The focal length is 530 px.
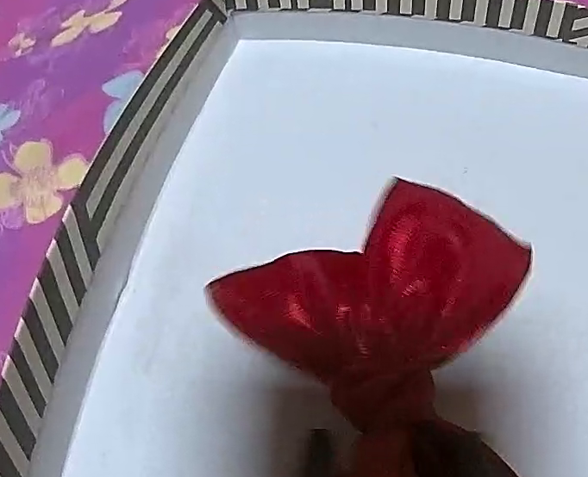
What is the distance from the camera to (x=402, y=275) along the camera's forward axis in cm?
12.9

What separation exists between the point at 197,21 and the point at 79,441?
15.9 cm

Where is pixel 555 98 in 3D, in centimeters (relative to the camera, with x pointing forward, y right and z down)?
(19.5, 10.4, -6.1)

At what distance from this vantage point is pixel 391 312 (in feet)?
0.415

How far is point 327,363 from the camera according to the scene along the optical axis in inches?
4.98

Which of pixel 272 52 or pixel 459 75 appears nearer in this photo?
pixel 459 75

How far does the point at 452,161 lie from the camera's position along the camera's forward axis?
0.599 ft

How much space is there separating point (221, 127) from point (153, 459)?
0.411 ft

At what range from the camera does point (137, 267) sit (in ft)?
0.576

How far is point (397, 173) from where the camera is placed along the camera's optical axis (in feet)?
0.598

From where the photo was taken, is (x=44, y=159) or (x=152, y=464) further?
(x=44, y=159)

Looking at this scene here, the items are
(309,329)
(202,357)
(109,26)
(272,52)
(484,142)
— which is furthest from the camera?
(109,26)

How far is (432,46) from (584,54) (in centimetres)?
6.5

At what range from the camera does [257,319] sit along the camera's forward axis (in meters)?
0.133

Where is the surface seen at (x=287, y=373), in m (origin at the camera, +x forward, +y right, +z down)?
(0.148, -0.002, 0.038)

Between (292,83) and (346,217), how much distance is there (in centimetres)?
7.3

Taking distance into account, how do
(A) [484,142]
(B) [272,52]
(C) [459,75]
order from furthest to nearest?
(B) [272,52], (C) [459,75], (A) [484,142]

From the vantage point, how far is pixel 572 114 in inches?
7.49

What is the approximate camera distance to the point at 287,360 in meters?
0.131

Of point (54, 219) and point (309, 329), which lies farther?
point (54, 219)

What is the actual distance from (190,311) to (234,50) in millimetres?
130

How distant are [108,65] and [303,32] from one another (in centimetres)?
10.2

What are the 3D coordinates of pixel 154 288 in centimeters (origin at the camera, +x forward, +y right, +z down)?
(17.0, -4.6, 1.5)
